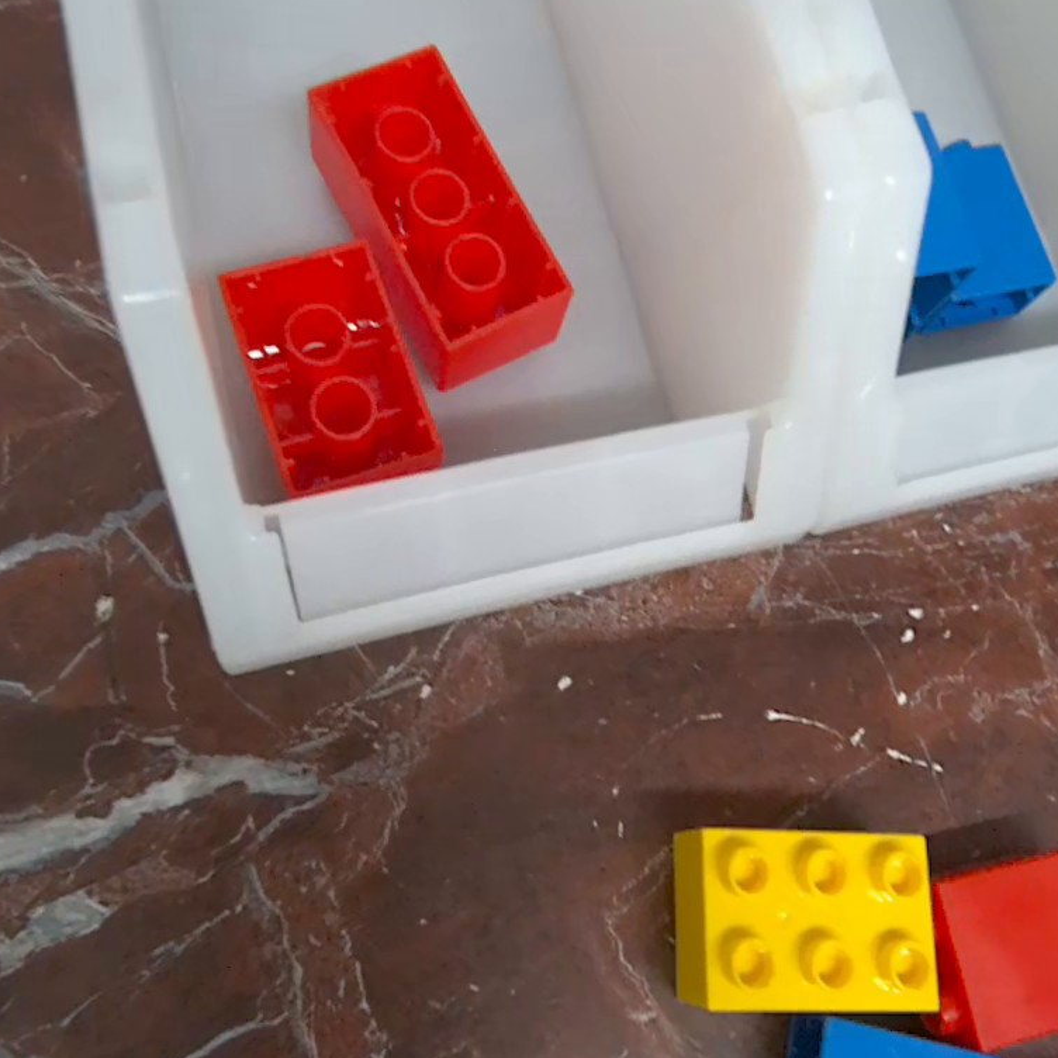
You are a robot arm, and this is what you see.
If the camera pans steadily, which direction, left or right, keeps the yellow lego at x=804, y=909 in view the longest?
(A) right
(B) left
Answer: (A)
Where should a robot be, left or right of the yellow lego at x=804, y=909, to pull it away from the side edge of the picture it's nearest?
(A) right
(B) left
Answer: (B)
